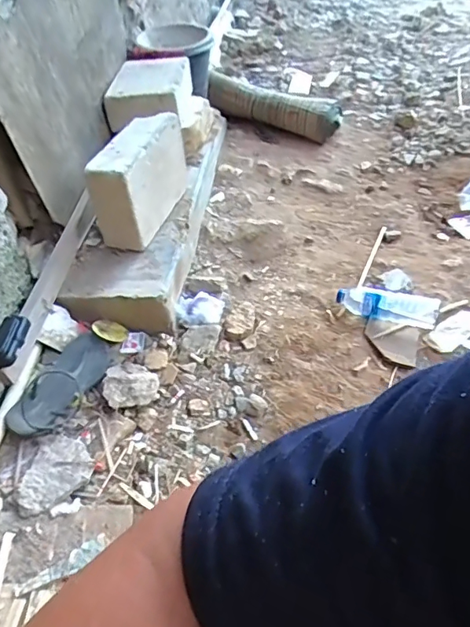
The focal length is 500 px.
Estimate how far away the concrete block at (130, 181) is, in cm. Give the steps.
Endpoints: (136, 118), (136, 251)
Real size ~ 30.6 cm
Size in the image = 251 - 118 = 133 px
Distance from the camera = focal length * real size / size in the image = 500 * 30.6 / 133 = 115.0 cm
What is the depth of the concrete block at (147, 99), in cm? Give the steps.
Endpoints: (104, 94), (191, 94)
Real size ~ 24.5 cm
Size in the image = 191 - 104 = 87 px
Distance from the camera = focal length * real size / size in the image = 500 * 24.5 / 87 = 140.8 cm
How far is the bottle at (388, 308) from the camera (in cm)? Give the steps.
Endpoints: (336, 297), (437, 315)
Real size ~ 22.4 cm
Size in the image = sqrt((437 - 336)**2 + (315 - 297)**2) = 103 px
Distance from the camera = focal length * real size / size in the image = 500 * 22.4 / 103 = 108.7 cm
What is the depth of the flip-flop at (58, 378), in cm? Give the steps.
Endpoints: (102, 339), (18, 435)
Real size ~ 23.9 cm
Size in the image = sqrt((102 - 18)**2 + (435 - 339)**2) = 128 px
Distance from the camera = focal length * real size / size in the image = 500 * 23.9 / 128 = 93.4 cm
